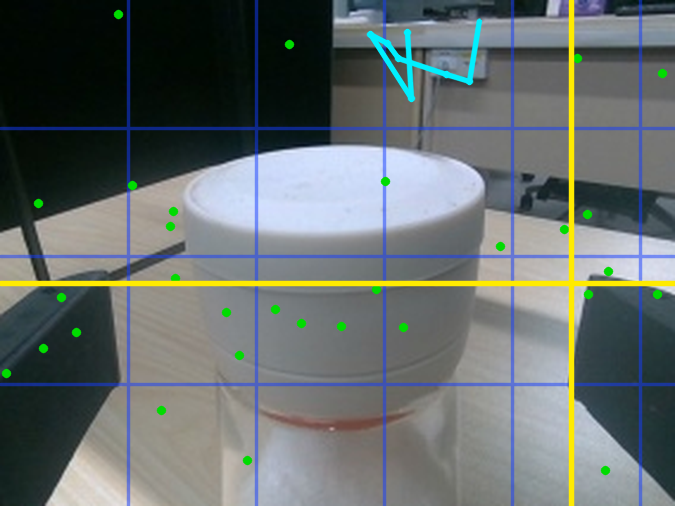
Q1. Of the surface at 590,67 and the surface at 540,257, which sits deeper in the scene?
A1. The surface at 590,67 is further away.

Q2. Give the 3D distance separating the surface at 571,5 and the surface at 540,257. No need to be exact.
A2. roughly 160 cm

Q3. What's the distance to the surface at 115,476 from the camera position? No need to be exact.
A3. It's 20 cm away.

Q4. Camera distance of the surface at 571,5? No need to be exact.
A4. 164 cm or so.

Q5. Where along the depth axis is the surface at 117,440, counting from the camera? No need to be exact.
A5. Somewhere near 22 cm.

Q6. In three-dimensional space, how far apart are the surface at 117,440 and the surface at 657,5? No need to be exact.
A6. Somewhere around 164 cm.

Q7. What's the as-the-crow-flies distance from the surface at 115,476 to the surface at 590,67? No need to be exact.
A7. About 146 cm, straight-line.

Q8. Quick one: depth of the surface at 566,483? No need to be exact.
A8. The surface at 566,483 sits about 19 cm away.

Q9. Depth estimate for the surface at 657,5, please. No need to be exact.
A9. 139 cm, roughly.

